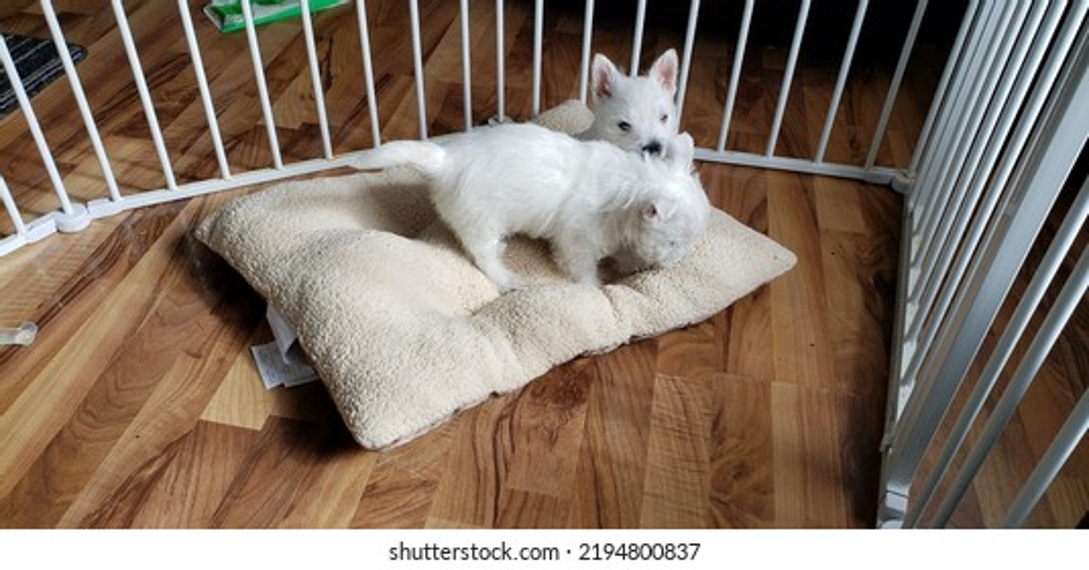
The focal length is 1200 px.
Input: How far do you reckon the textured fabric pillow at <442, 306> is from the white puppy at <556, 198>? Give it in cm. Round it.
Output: 18
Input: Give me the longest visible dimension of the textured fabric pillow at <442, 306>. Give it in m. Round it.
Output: 0.68
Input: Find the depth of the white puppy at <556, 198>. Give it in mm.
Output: 1398
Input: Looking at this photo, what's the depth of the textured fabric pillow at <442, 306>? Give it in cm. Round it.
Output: 139
